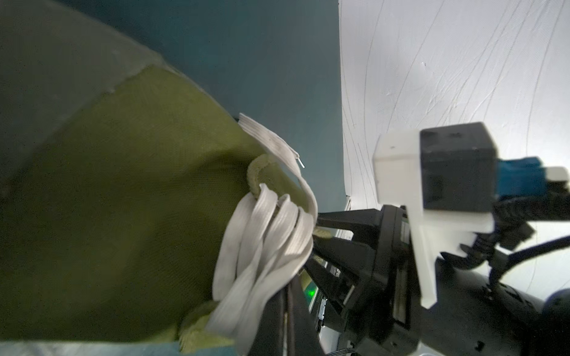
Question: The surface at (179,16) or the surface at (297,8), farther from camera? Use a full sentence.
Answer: Of the surface at (179,16) and the surface at (297,8), the more distant from the viewpoint is the surface at (297,8).

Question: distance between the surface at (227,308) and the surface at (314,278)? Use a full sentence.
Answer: The distance of the surface at (227,308) from the surface at (314,278) is about 3.8 inches.

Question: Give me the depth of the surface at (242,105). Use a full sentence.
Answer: The distance between the camera and the surface at (242,105) comes out to 6.5 inches.

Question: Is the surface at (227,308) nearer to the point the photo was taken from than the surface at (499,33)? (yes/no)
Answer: yes

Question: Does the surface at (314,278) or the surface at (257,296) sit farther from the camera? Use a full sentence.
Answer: Of the surface at (314,278) and the surface at (257,296), the one farther from the camera is the surface at (314,278).

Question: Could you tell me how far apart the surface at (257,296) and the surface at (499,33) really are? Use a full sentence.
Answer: The distance from the surface at (257,296) to the surface at (499,33) is 21.1 inches.

